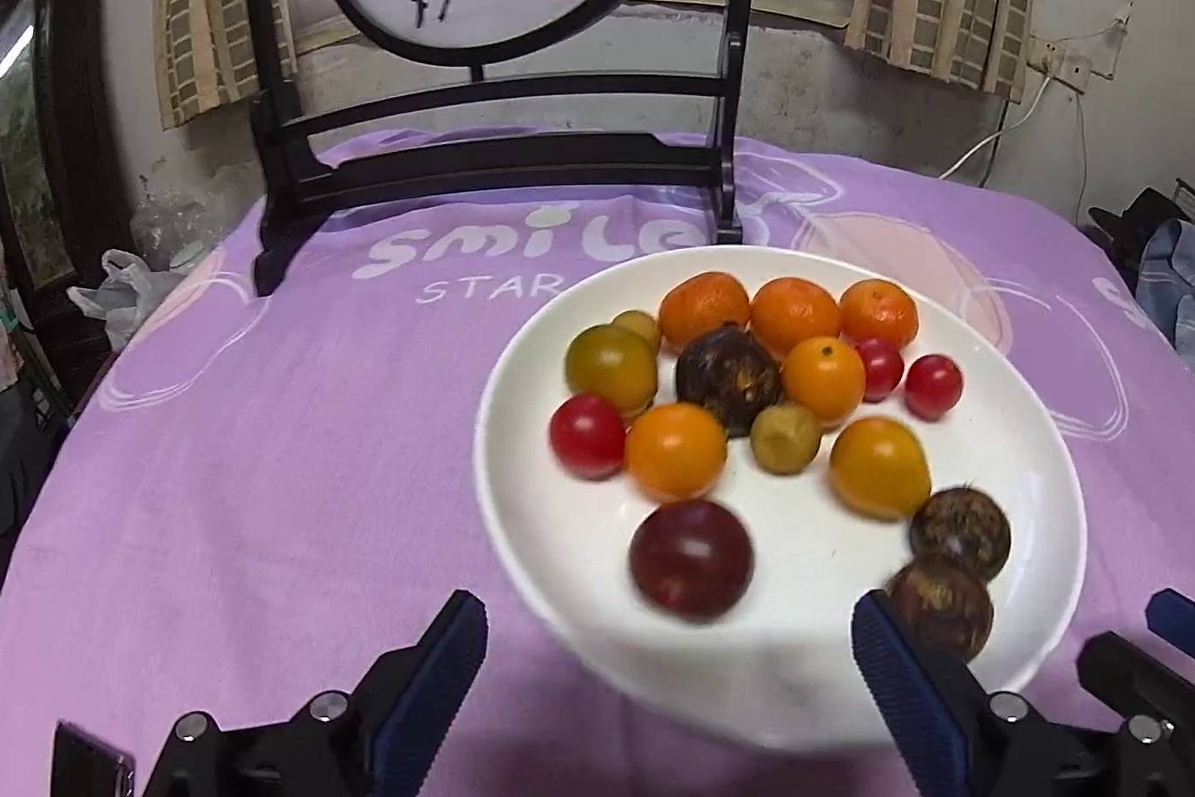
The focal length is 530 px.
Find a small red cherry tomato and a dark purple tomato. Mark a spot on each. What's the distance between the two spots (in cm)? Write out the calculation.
Small red cherry tomato: pixel (586, 430), depth: about 19.0 cm
Dark purple tomato: pixel (692, 552), depth: about 15.0 cm
Offset in the image plane: about 5.1 cm
Depth offset = 19.0 - 15.0 = 4.0 cm
Total distance = sqrt(offset in the image plane^2 + depth offset^2) = sqrt(5.1^2 + 4.0^2) = 6.5 cm
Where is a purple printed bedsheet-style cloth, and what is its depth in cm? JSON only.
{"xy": [253, 516], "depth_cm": 18.4}
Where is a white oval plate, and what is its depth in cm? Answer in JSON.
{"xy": [769, 676], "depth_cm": 15.9}
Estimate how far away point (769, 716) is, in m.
0.136
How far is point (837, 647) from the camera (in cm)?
16.8
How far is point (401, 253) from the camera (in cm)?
31.3
